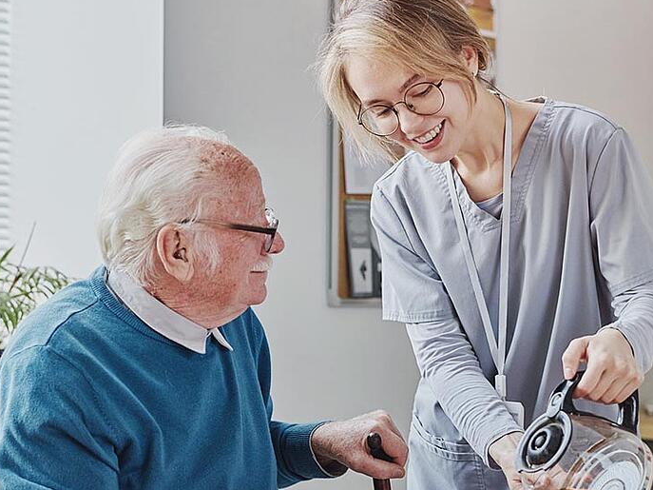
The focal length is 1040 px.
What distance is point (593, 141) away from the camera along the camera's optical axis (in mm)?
1654

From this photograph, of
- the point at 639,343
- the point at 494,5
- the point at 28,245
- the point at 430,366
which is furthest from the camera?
the point at 494,5

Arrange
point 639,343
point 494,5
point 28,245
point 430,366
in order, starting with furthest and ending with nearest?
1. point 494,5
2. point 28,245
3. point 430,366
4. point 639,343

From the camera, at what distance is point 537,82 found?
3469mm

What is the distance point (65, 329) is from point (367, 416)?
0.51 metres

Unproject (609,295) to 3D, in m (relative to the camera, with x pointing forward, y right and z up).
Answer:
(1.68, 0.46, -0.08)

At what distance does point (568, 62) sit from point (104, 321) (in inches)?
99.3

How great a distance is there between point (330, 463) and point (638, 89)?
2.47 meters

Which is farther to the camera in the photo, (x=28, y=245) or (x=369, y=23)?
(x=28, y=245)

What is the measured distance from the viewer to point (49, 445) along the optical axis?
126 cm

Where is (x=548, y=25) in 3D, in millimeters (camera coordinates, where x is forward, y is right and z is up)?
(3518, 750, 740)

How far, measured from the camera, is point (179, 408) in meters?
1.44

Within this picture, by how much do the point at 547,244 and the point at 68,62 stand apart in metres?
1.44

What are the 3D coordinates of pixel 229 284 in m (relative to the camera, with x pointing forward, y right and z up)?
(1.45, -0.14, -0.06)

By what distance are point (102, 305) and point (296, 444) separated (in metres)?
0.43

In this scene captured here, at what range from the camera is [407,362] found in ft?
10.3

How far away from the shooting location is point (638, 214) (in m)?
1.60

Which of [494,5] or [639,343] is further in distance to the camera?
[494,5]

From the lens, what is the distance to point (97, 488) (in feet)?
4.17

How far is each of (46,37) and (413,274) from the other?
1312 millimetres

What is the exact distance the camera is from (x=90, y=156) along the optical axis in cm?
261

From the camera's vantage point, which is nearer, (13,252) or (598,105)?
(13,252)

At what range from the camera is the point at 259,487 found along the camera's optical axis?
1552 mm
